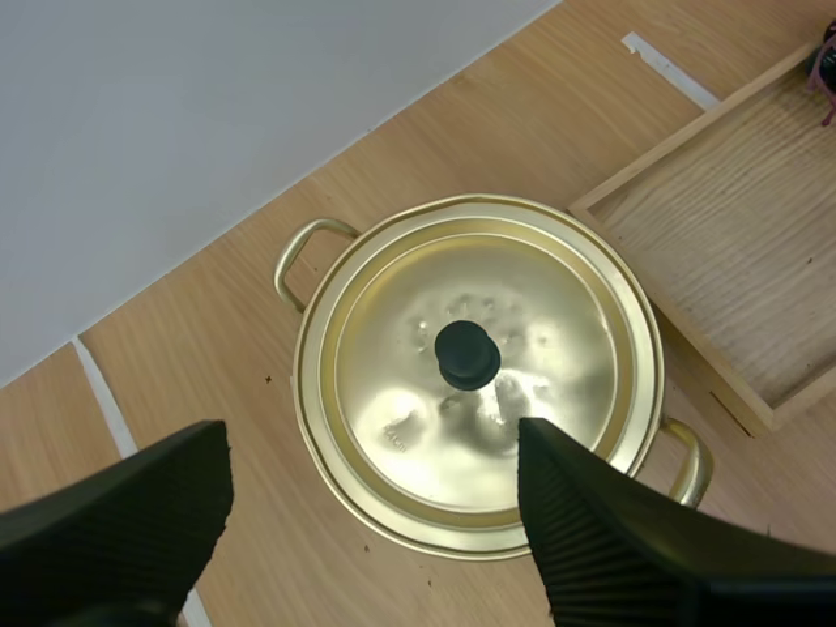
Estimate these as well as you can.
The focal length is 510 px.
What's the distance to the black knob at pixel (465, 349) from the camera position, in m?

about 0.210m

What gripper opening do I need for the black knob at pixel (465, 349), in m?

about 0.025m

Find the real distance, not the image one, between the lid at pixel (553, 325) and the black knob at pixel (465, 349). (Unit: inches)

about 2.0in

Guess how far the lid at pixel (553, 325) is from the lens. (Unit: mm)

about 234mm

